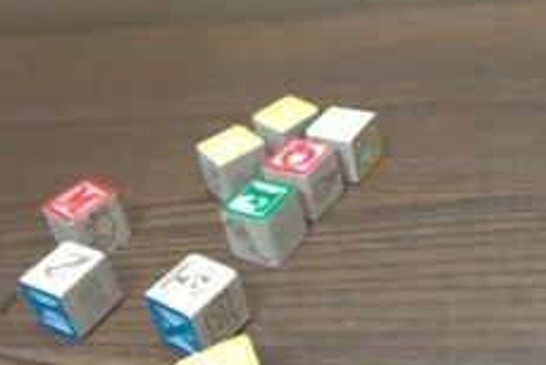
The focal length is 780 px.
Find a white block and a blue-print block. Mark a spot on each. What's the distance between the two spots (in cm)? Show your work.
White block: at (70, 289), depth ≈ 35.3 cm
Blue-print block: at (177, 330), depth ≈ 33.7 cm
Difference across the image ≈ 5.5 cm
Depth difference = 35.3 - 33.7 = 1.6 cm
Total distance = √(difference across the image² + depth difference²) = √(5.5² + 1.6²) = 5.7 cm
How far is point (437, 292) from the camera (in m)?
0.352
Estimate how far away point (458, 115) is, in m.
0.479
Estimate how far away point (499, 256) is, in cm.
36.5
